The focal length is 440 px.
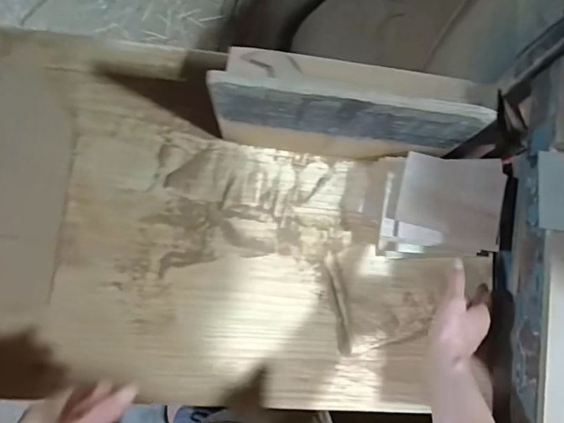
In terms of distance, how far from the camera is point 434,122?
0.547 metres

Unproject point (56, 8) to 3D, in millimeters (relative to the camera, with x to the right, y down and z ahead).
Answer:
(-726, -657, 1481)

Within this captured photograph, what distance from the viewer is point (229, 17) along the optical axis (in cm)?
147.7

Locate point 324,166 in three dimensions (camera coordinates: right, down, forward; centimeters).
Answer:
(7.4, -7.6, 73.7)

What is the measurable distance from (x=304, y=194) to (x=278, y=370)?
0.282 metres

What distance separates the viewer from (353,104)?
0.516m

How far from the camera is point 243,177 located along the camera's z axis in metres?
0.730

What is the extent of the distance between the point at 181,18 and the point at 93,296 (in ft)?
3.698

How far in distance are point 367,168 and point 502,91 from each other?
0.244 meters

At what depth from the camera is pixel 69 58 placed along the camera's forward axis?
2.375ft

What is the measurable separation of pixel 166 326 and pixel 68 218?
0.227 m

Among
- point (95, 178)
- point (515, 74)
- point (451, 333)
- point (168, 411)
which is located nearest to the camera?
point (451, 333)

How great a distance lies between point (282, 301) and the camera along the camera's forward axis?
0.700 meters

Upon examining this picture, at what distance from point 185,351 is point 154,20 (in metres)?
1.197

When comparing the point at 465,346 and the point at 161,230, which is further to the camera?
the point at 161,230

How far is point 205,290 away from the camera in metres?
0.698

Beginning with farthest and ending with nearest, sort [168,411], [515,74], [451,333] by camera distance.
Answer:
[168,411] > [515,74] > [451,333]

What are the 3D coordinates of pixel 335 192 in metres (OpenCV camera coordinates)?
(0.090, -0.031, 0.730)

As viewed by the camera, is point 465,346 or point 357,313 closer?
point 465,346

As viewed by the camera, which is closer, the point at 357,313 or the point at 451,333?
the point at 451,333

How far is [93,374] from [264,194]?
36.9 cm

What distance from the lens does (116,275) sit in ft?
2.260

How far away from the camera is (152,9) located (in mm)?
1489
